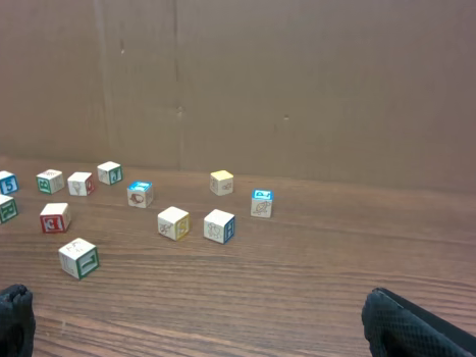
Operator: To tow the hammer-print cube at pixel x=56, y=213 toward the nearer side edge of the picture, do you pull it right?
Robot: No
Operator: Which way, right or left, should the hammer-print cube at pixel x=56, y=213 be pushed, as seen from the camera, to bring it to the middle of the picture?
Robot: Right
